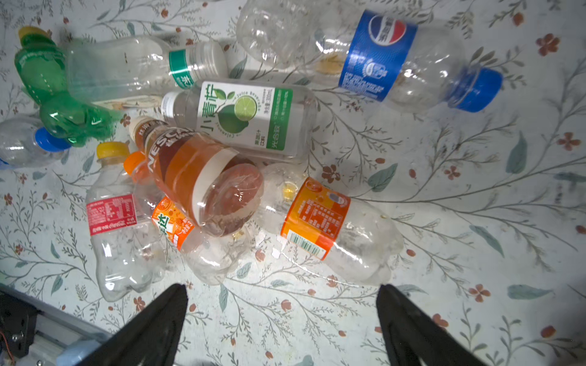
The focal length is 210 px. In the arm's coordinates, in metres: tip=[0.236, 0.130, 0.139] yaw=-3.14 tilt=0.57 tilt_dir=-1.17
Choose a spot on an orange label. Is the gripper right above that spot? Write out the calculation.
Orange label: at (320, 222)
Spot straight below the gripper: (302, 249)
Offset right in the image ≈ 0.015 m
Offset up in the image ≈ 0.023 m
Image right, in the arm's axes = (cos(yaw), sin(yaw)) = (cos(-3.14), sin(-3.14)) = (-1.000, -0.002)
Image up, in the arm's axes = (-sin(yaw), cos(yaw)) = (0.002, -1.000)
Move = offset right × image right + offset up × image up = 0.015 × (-1.000, -0.002) + 0.023 × (0.002, -1.000) = (-0.015, -0.023) m
New position = tip + move = (0.236, 0.130) + (-0.015, -0.023) = (0.221, 0.107) m
Distance to move = √((-0.015)² + (-0.023)²) = 0.027 m
Lined up (within 0.02 m)? 0.027 ≥ 0.02, so no
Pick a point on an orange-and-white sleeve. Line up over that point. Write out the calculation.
Orange-and-white sleeve: at (203, 177)
Spot straight below the gripper: (302, 249)
Offset right in the image ≈ -0.060 m
Offset up in the image ≈ 0.054 m
Image right, in the arm's axes = (cos(yaw), sin(yaw)) = (cos(-3.14), sin(-3.14)) = (-1.000, -0.002)
Image up, in the arm's axes = (-sin(yaw), cos(yaw)) = (0.002, -1.000)
Move = offset right × image right + offset up × image up = -0.060 × (-1.000, -0.002) + 0.054 × (0.002, -1.000) = (0.060, -0.054) m
New position = tip + move = (0.236, 0.130) + (0.060, -0.054) = (0.296, 0.076) m
Distance to move = √(0.060² + (-0.054)²) = 0.081 m
Lined up before moving (within 0.02 m)? 0.081 ≥ 0.02, so no
